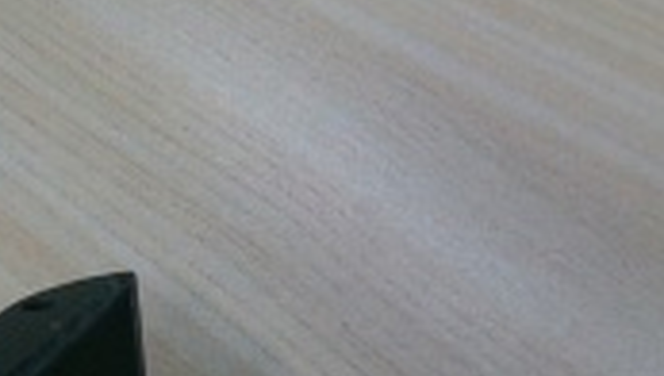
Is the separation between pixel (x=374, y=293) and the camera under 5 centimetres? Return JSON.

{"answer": false}

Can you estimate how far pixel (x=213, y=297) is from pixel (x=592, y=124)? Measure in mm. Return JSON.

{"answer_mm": 59}

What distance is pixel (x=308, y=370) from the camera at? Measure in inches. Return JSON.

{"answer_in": 4}

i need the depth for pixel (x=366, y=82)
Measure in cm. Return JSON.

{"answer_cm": 13}

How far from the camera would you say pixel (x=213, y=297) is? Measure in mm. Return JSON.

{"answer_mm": 112}

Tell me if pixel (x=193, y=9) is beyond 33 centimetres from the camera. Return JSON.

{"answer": false}

